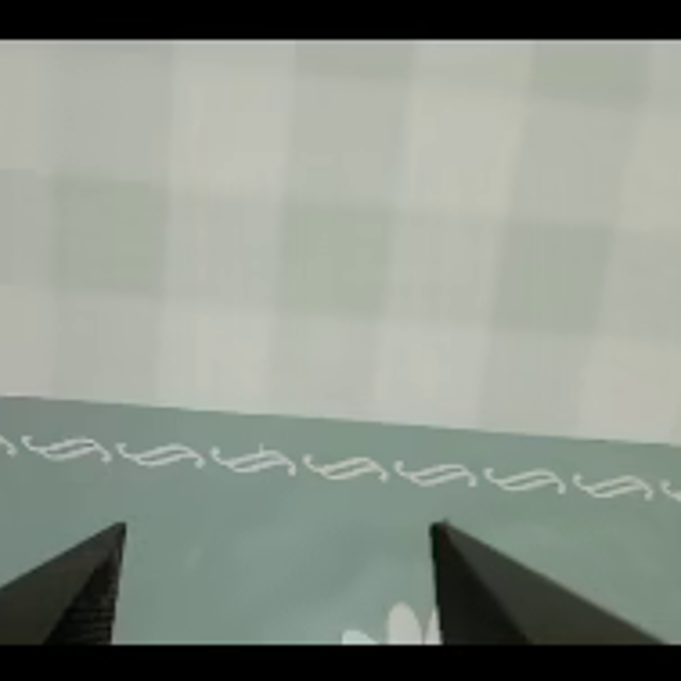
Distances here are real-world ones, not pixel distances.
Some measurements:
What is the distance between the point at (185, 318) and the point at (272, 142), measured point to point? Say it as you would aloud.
seventy millimetres

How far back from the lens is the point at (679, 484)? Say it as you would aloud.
three hundred thirty-nine millimetres

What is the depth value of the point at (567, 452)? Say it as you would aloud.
three hundred thirty-two millimetres

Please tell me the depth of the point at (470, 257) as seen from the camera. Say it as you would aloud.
three hundred eleven millimetres

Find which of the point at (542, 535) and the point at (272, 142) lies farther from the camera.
the point at (542, 535)

